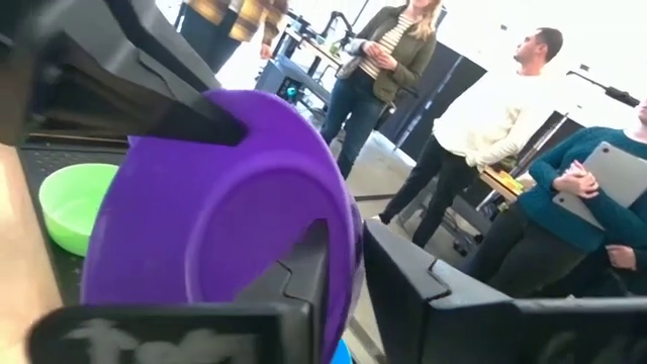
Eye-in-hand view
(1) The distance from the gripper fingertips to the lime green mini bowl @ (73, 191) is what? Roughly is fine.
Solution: 38 centimeters
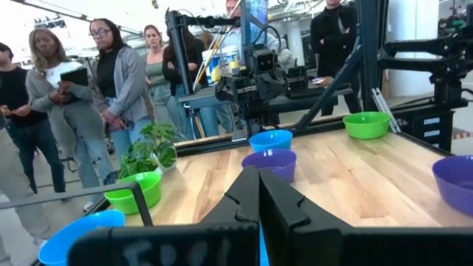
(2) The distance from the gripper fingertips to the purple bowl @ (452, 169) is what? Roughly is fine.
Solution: 44 centimeters
